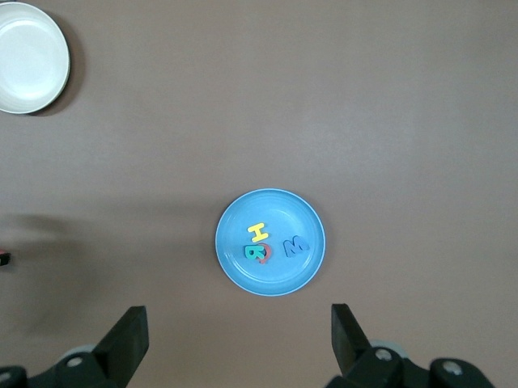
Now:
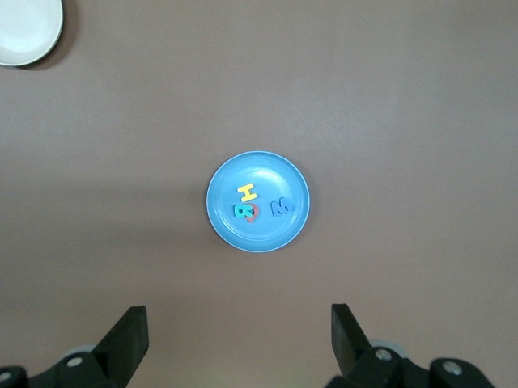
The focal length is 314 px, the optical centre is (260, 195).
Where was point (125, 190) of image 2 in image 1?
[132, 232]
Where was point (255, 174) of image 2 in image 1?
[266, 212]
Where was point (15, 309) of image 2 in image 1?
[23, 359]
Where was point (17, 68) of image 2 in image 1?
[26, 115]
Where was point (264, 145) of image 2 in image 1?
[274, 181]
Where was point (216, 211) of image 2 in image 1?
[226, 253]
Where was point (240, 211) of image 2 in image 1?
[251, 252]
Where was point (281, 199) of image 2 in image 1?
[294, 237]
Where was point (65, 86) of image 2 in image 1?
[72, 129]
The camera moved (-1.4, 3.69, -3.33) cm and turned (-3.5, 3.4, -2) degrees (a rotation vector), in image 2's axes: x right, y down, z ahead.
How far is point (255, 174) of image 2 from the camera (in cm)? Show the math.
Same point in image 1: (266, 212)
Lens distortion: small
Corrected for the turn = (266, 212) rotated by (3.5, -3.4, 2) degrees = (247, 193)
Parallax in y = 193 - 174 = 19 px
Pixels from centre = 193 - 195 = -2 px
Depth = (focal length * move down - pixels from centre * move ahead) / parallax = (314 * 3.69 - (-2) * (-3.33)) / 19 = (1158.66 - 6.66) / 19 = 1152 / 19 = 60.6 cm
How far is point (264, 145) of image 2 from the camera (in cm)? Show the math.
Same point in image 1: (274, 181)
Lens distortion: small
Corrected for the turn = (274, 181) rotated by (3.5, -3.4, 2) degrees = (256, 162)
Parallax in y = 162 - 145 = 17 px
Pixels from centre = 162 - 195 = -33 px
Depth = (focal length * move down - pixels from centre * move ahead) / parallax = (314 * 3.69 - (-33) * (-3.33)) / 17 = (1158.66 - 109.89) / 17 = 1048.77 / 17 = 61.7 cm
